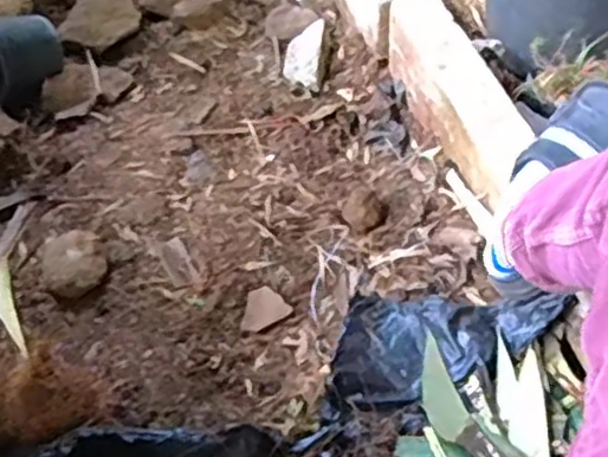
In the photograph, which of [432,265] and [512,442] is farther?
[432,265]

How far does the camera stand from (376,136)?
4.110ft

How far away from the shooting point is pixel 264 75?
4.591ft

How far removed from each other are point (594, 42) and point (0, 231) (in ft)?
3.169

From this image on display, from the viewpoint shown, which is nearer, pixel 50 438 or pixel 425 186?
pixel 50 438

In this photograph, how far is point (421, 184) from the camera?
3.764 feet

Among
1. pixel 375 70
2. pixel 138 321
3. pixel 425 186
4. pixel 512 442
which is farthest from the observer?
pixel 375 70

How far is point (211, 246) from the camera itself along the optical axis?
3.598 ft

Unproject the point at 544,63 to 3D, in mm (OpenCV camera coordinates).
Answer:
(402, -276, 1286)

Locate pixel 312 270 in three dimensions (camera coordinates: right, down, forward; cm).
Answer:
(1.3, 5.6, 106.1)

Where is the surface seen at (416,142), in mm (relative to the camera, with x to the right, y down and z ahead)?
(177, -134, 1221)

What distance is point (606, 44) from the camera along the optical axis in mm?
1303

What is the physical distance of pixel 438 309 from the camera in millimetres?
928

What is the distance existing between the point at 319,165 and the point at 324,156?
0.065ft

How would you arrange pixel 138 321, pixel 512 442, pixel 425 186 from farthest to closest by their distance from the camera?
pixel 425 186 → pixel 138 321 → pixel 512 442

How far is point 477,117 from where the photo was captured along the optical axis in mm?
1065

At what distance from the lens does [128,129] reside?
1290mm

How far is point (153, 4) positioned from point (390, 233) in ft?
2.508

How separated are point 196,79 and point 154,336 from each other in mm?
538

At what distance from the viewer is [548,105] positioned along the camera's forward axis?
122.0 centimetres

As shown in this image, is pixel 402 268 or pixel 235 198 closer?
pixel 402 268

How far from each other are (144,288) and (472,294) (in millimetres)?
426

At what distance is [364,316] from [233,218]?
0.272 metres
